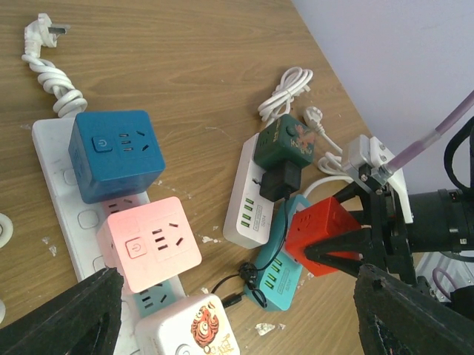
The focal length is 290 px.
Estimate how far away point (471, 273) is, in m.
0.691
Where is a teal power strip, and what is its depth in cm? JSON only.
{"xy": [277, 281], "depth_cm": 33.9}
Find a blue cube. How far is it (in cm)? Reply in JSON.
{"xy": [115, 155], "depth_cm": 22.7}
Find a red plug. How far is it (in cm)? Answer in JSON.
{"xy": [326, 220], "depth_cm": 30.4}
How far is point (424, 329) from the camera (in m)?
0.061
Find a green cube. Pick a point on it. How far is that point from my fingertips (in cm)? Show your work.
Where the fingertips would meet: pixel (238, 284), depth ≈ 9.5 cm
Green cube: pixel (286, 140), depth ≈ 35.0 cm
Ahead = object depth - fingertip depth = 35.0 - 9.5 = 25.5 cm
Right of the fingertips ≈ 6.1 cm
Down from the fingertips ≈ -8.3 cm
Total distance = √(ahead² + right² + down²) = √(25.5² + 6.1² + (-8.3)²) = 27.5 cm
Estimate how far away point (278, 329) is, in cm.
35.1
